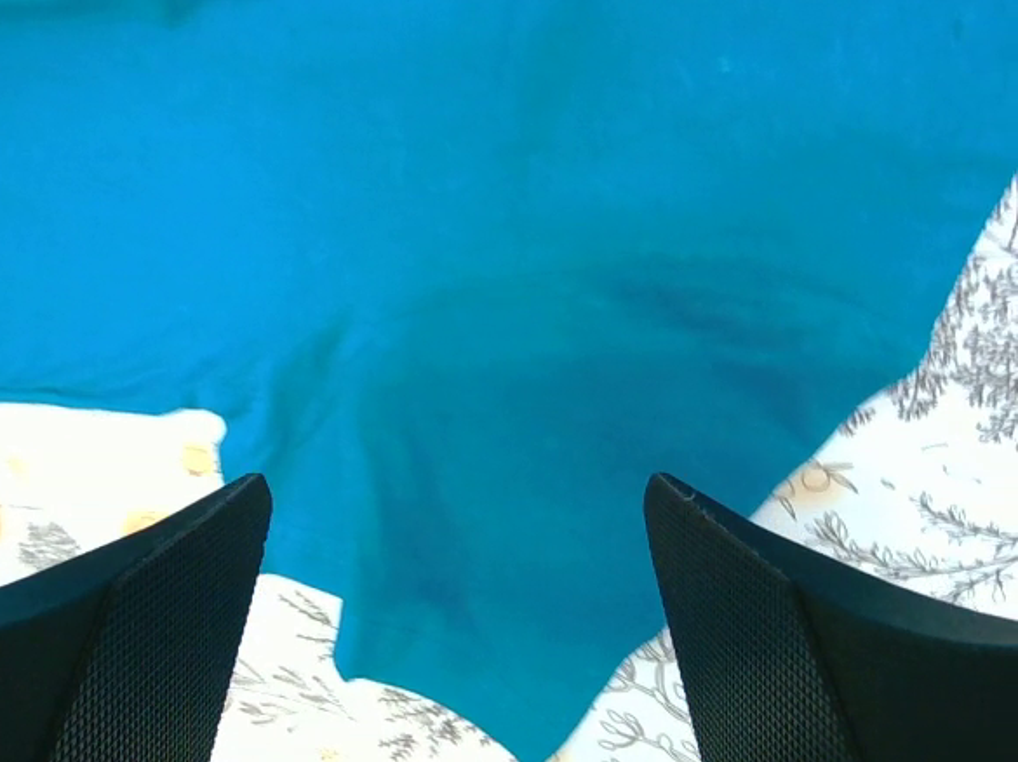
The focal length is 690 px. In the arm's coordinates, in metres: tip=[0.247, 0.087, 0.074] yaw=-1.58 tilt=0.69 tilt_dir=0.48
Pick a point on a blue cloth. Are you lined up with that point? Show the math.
Blue cloth: at (493, 249)
Where the gripper would land if it went straight down: (531, 414)
Offset right in the image ≈ -0.011 m
Offset up in the image ≈ 0.048 m
Image right, in the arm's axes = (cos(yaw), sin(yaw)) = (cos(-1.58), sin(-1.58)) = (-0.009, -1.000)
Image up, in the arm's axes = (-sin(yaw), cos(yaw)) = (1.000, -0.009)
Move = offset right · image right + offset up · image up = -0.011 · (-0.009, -1.000) + 0.048 · (1.000, -0.009) = (0.048, 0.011) m
Target = tip + move = (0.247, 0.087) + (0.048, 0.011) = (0.295, 0.098) m
Length of the move = √(0.048² + 0.011²) = 0.049 m
Lined up (within 0.02 m)? 0.049 ≥ 0.02, so no
